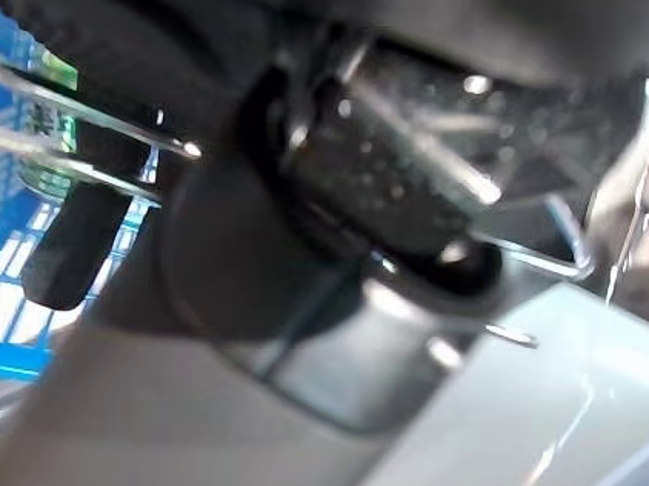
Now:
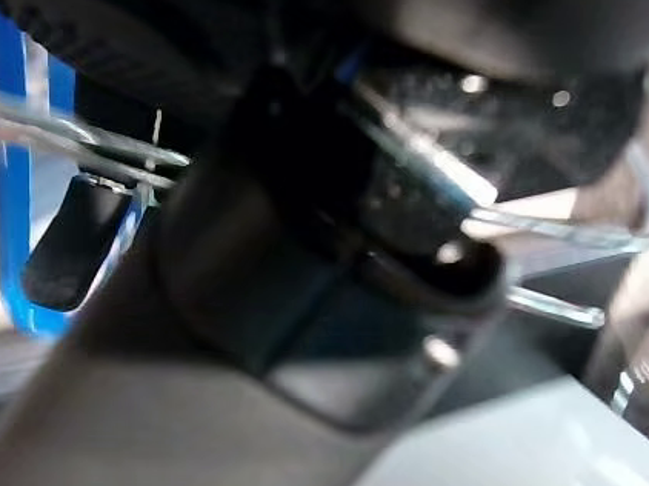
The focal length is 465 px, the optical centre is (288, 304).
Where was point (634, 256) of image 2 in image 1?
hidden
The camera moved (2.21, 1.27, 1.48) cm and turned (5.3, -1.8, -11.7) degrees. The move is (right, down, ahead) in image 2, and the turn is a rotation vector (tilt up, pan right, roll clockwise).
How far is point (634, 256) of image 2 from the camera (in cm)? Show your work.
Match in image 1: hidden, so can't triangulate
Estimated depth ~ 83.0 cm
